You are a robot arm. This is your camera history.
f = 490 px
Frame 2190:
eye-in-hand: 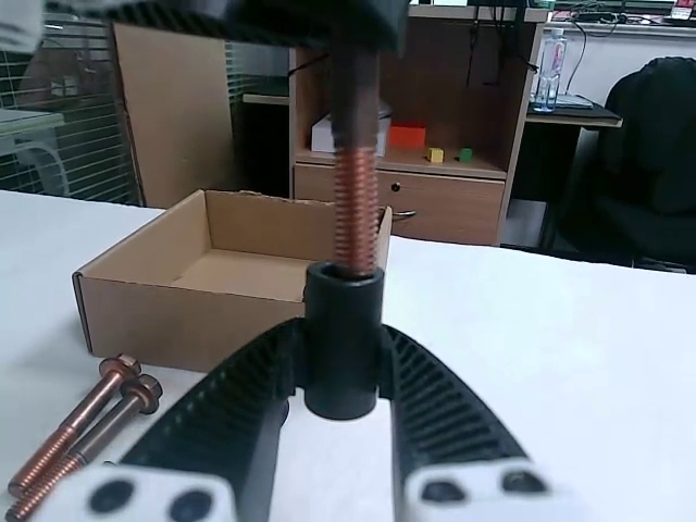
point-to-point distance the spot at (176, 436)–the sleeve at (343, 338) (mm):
44
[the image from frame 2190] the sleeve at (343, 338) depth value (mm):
120
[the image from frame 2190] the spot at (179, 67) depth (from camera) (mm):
1305
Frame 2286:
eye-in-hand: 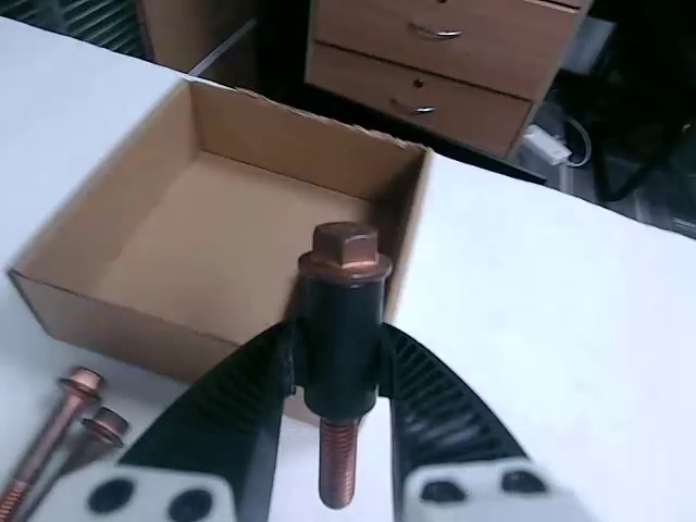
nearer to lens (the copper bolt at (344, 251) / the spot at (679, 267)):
copper bolt at (344, 251)
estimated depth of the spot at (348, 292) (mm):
117
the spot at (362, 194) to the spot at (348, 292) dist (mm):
215
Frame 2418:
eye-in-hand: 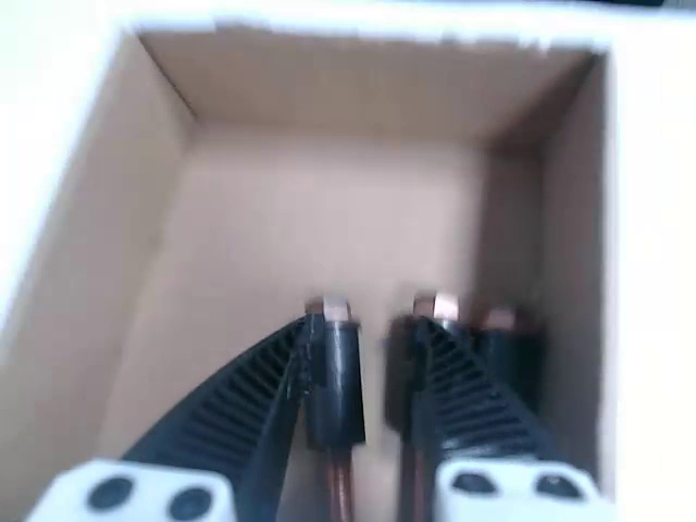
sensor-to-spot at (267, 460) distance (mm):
93
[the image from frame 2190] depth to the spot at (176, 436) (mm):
88
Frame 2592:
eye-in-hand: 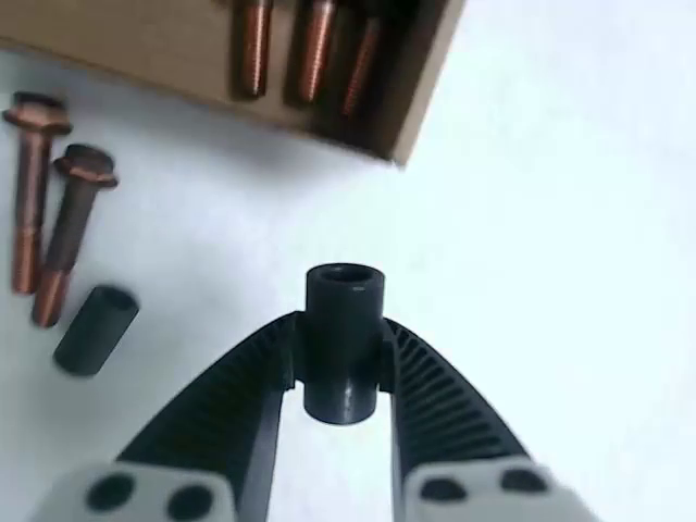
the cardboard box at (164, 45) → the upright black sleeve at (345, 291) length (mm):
109
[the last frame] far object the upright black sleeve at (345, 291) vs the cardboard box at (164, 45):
cardboard box
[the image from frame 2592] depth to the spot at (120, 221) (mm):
183
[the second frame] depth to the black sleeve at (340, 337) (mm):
121
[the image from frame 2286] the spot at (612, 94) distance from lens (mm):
1759
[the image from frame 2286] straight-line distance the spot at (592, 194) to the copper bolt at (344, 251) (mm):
1642
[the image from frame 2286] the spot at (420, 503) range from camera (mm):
74
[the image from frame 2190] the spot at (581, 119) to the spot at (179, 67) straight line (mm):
1126
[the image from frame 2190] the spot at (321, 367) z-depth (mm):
123
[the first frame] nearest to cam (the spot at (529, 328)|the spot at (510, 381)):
spot at (510, 381)
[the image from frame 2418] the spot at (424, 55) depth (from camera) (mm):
157
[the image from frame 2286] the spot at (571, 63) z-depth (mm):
1764
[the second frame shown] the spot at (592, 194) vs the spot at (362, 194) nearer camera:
spot at (362, 194)
